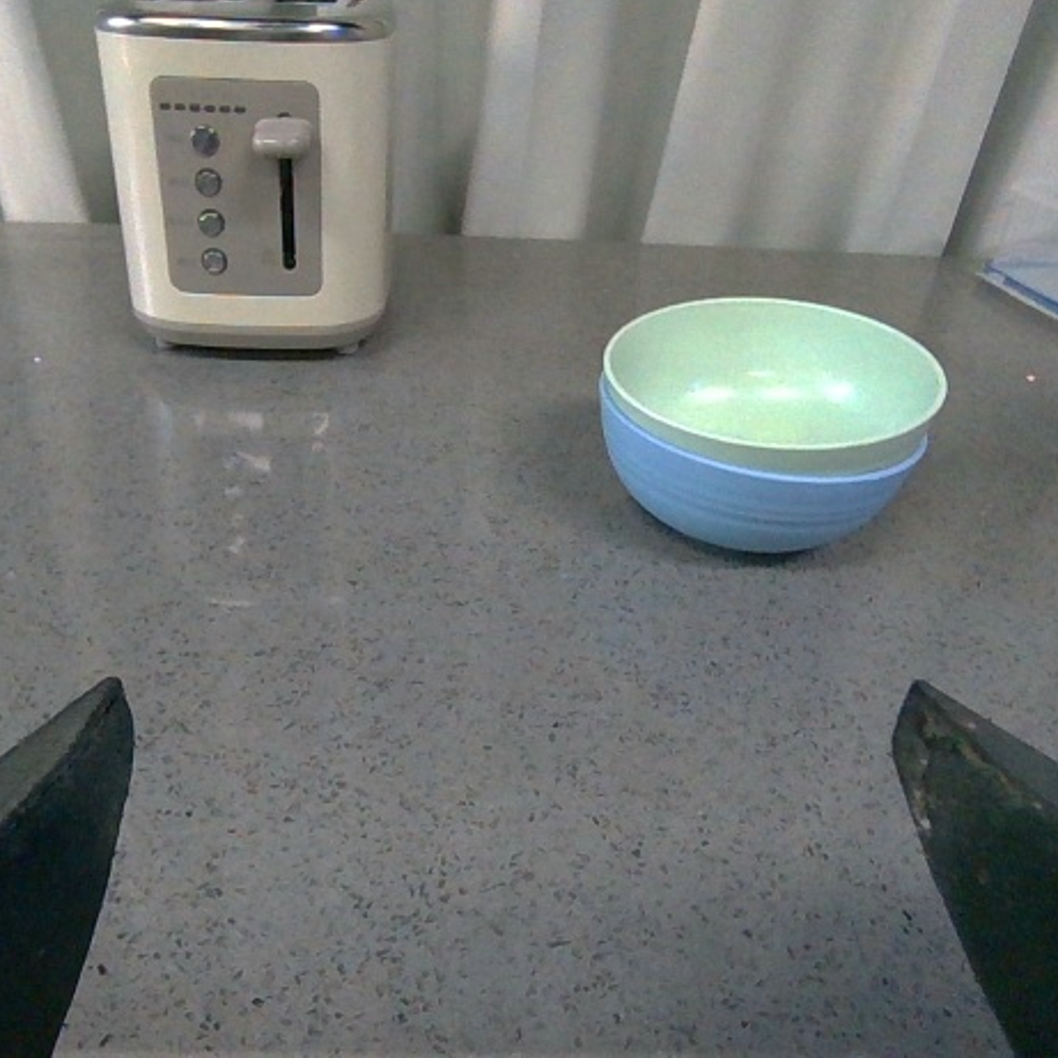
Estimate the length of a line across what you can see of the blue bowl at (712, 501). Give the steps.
True size ~ 11.0 cm
Edge pixels: (608, 453), (886, 503)
Size in pixels = sqrt((886 - 608)**2 + (503 - 453)**2) = 282 px
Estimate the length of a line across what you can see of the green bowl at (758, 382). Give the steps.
True size ~ 13.2 cm
Edge pixels: (604, 356), (934, 411)
Size in pixels = sqrt((934 - 604)**2 + (411 - 356)**2) = 335 px
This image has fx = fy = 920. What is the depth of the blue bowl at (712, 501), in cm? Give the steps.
Distance = focal length * true size / size in pixels = 920 * 11.0 / 282 = 35.9 cm
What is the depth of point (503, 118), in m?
0.714
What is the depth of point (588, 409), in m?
0.498
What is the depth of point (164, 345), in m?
0.555
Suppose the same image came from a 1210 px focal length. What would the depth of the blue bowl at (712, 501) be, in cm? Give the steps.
Distance = focal length * true size / size in pixels = 1210 * 11.0 / 282 = 47.2 cm
